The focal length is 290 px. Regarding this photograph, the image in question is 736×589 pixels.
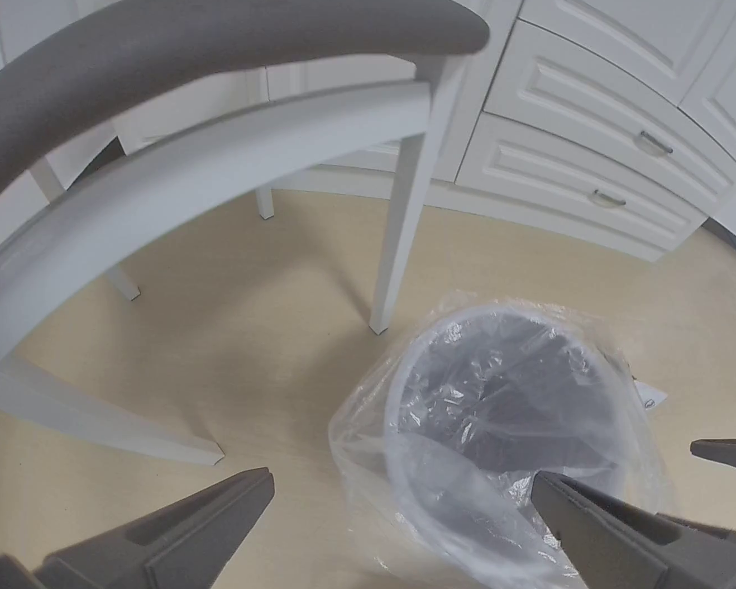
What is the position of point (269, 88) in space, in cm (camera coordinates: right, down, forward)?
(-19.1, -39.2, 48.5)

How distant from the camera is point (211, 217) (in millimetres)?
637

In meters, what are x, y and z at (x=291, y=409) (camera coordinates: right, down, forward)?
(-0.118, 0.171, 0.412)

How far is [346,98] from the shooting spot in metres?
0.148

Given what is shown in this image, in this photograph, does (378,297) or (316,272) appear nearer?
(378,297)

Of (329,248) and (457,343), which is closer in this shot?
(457,343)

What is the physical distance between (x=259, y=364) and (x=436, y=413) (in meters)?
0.310

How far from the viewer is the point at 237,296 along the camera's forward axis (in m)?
0.521

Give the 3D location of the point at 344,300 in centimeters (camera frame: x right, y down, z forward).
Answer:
(-4.4, 1.1, 53.2)

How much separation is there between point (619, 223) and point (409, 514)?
35.36 inches

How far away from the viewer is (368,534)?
313 millimetres

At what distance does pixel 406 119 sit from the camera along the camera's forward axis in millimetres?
190

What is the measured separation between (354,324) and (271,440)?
0.232 meters

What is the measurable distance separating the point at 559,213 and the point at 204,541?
2.828 feet

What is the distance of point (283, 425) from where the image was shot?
1.304 feet

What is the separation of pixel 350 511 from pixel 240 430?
0.200 m

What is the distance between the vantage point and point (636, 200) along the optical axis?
1.831 ft

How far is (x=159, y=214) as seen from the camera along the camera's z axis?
0.118 m

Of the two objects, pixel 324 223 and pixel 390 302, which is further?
pixel 324 223

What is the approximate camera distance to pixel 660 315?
1.945ft

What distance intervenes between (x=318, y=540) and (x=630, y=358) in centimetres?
74.0

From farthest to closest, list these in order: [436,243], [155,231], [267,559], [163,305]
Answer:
[436,243], [163,305], [267,559], [155,231]

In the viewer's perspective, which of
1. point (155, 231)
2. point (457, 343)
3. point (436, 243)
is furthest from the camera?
point (436, 243)
